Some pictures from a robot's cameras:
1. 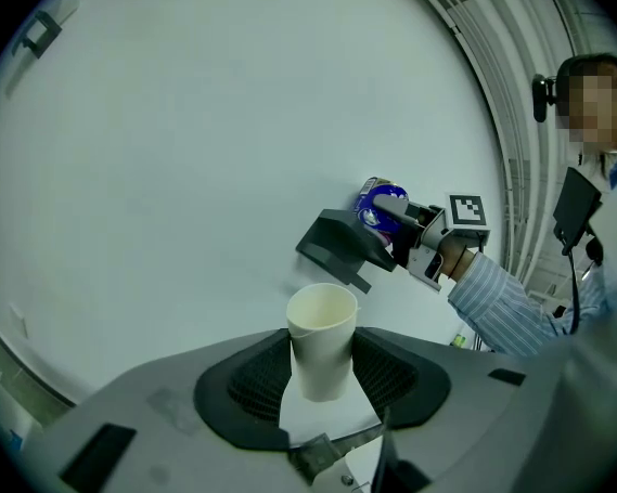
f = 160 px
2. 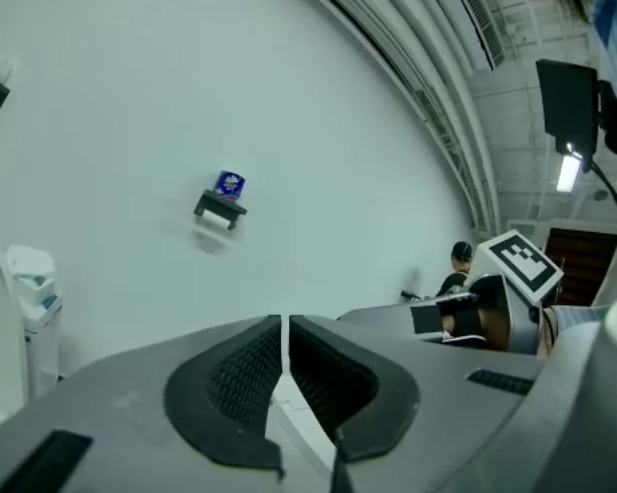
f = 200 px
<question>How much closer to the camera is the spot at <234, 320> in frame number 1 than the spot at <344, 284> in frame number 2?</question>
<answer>96.4 centimeters</answer>
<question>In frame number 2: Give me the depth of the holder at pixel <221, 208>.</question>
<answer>71.7 centimeters</answer>
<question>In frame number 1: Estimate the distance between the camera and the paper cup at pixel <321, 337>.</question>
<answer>7.8 centimeters</answer>
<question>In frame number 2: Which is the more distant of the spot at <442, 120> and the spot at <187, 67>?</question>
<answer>The spot at <442, 120></answer>
